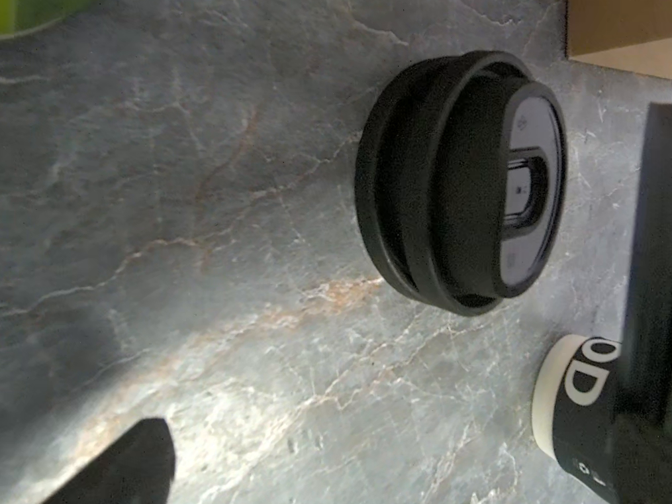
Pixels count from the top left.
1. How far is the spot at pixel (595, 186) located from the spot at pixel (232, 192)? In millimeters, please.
207 millimeters
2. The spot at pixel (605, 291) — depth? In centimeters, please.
25.9 centimeters
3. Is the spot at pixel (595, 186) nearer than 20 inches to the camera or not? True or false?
true
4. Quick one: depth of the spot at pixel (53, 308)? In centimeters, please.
11.1 centimeters
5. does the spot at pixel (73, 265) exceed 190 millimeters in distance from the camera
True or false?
false
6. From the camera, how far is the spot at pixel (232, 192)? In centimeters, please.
12.8 centimeters
